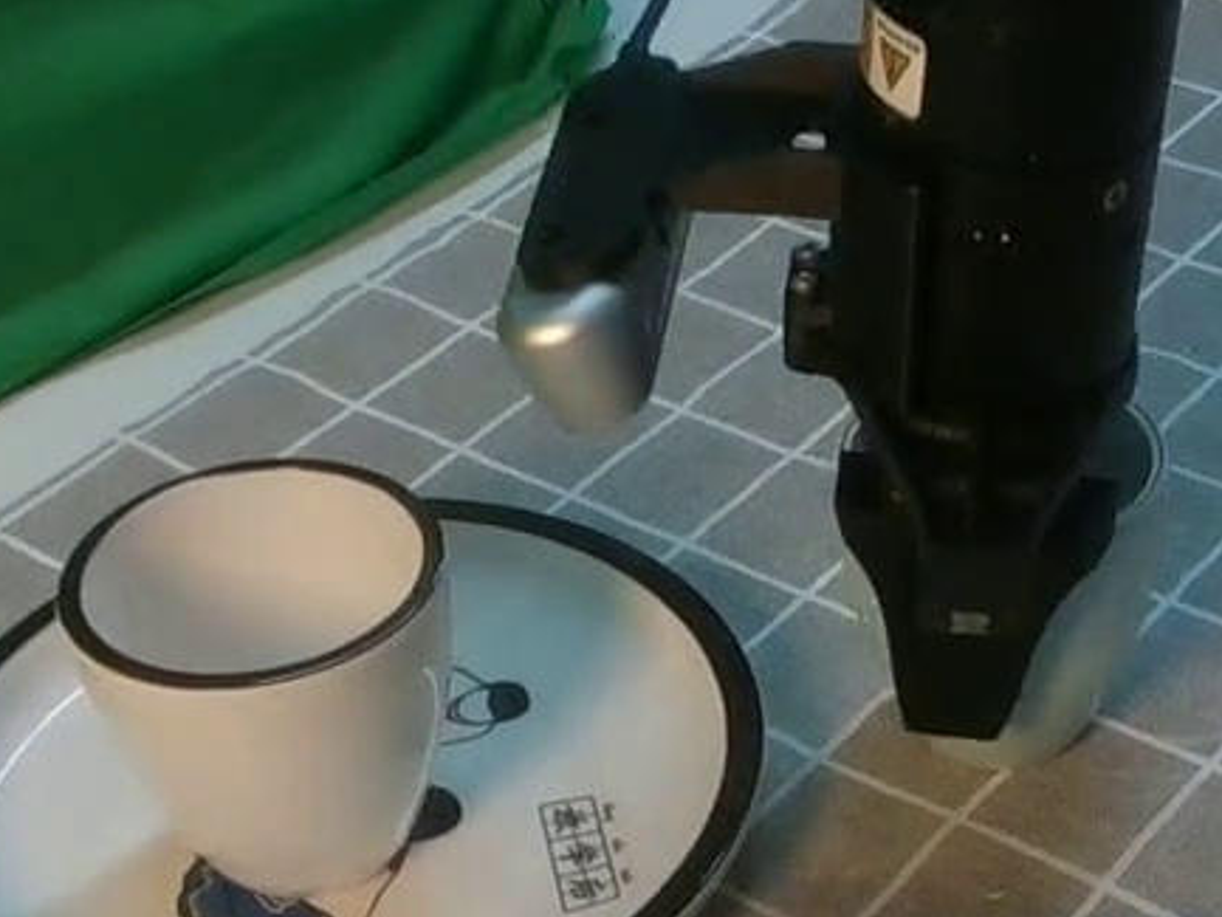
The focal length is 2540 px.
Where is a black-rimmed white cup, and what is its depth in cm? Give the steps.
Position in the image: (252, 591)
Edges: (245, 465), (268, 896)
Apparent span = √((268 − 245)² + (896 − 465)²) = 432 px
Real span ≈ 9.3 cm
Distance = focal length × real span / apparent span = 2540 × 9.3 / 432 = 54.7 cm
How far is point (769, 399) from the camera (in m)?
0.72
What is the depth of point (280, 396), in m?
0.72
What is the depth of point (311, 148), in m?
0.79
